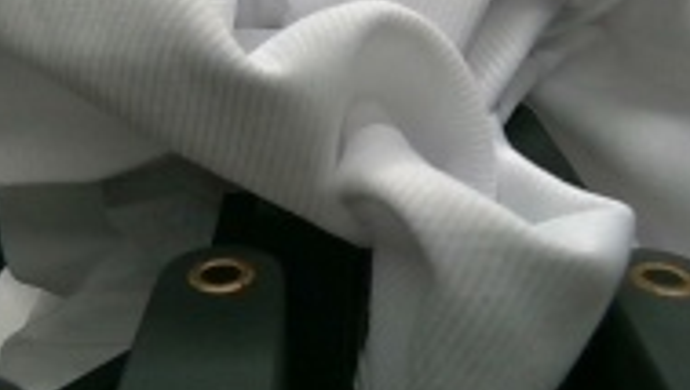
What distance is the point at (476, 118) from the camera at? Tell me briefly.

From the lens, the point at (476, 118) is about 80mm away.

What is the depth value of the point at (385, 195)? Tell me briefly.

The point at (385, 195) is at a depth of 72mm.

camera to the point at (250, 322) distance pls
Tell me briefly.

Relative to the camera, the point at (250, 322) sits at a depth of 69mm.

